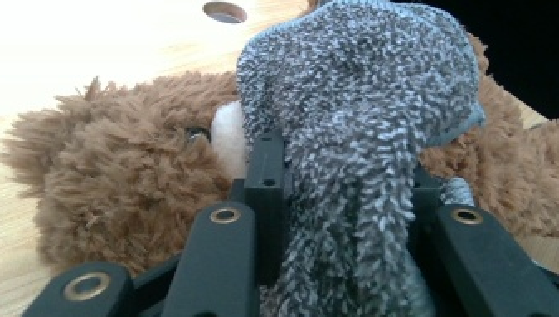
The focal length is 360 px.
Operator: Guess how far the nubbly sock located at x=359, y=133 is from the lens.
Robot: 0.079 metres or so.
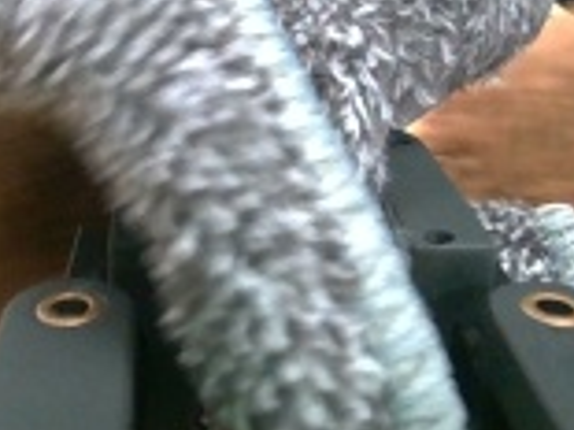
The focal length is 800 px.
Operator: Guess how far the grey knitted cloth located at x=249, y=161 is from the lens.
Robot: 0.073 metres or so.
